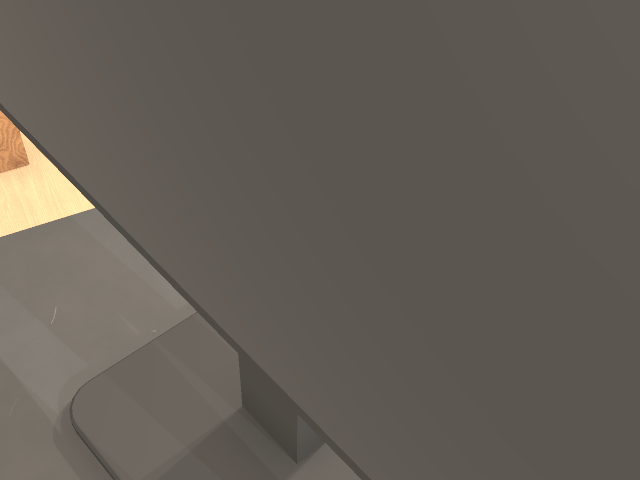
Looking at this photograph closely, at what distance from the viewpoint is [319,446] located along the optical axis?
586mm

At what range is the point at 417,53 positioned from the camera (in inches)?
10.86

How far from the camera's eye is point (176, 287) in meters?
0.56

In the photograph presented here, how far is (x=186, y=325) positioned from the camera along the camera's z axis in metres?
0.65

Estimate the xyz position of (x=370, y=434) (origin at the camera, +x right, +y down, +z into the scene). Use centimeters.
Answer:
(2.4, 9.2, 44.2)

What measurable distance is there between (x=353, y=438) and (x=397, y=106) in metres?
0.22

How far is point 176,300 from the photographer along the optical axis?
67.5cm

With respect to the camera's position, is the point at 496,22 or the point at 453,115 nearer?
the point at 496,22

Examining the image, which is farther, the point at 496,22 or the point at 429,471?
the point at 429,471

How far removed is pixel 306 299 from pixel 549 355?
14.7 centimetres

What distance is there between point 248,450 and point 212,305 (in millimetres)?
114

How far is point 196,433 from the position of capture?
1.941 ft

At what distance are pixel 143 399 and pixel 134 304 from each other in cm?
8.8

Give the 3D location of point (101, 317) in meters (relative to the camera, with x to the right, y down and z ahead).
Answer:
(-0.155, 0.055, 0.663)

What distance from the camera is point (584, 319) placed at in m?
0.28

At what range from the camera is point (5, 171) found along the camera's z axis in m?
1.71

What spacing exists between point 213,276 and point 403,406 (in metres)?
0.15

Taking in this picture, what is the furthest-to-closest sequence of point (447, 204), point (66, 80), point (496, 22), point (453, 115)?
point (66, 80), point (447, 204), point (453, 115), point (496, 22)

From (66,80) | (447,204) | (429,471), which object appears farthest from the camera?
(66,80)

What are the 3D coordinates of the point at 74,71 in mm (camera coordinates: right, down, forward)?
(-134, -92, 509)

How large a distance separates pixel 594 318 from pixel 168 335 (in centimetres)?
41.4

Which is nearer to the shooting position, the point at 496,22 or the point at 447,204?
the point at 496,22

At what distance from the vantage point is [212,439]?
589mm
